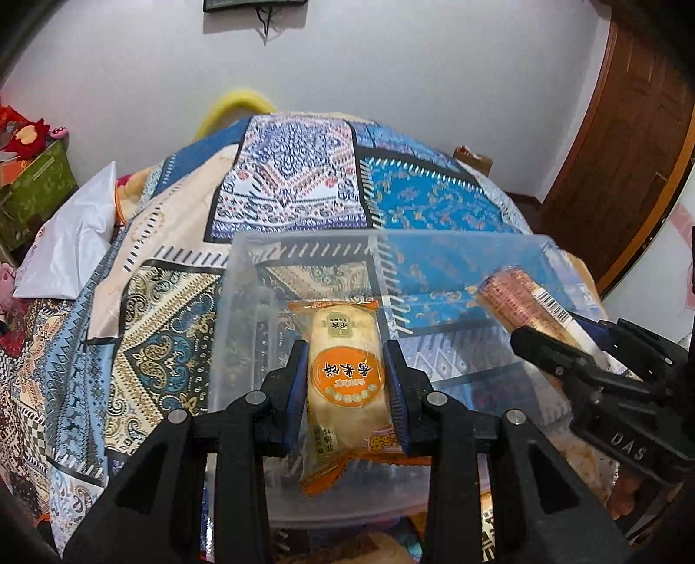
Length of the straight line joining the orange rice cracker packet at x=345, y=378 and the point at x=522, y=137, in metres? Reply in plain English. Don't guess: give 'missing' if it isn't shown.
About 1.891 m, straight-line.
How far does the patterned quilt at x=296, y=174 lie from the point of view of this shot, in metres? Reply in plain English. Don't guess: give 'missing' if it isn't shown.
I'd say 0.308 m.
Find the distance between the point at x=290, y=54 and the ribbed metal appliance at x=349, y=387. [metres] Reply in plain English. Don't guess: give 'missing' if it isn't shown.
missing
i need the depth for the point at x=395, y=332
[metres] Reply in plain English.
0.206 m.
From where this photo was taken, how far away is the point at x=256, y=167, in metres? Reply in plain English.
The point at x=256, y=167 sits about 0.287 m away.
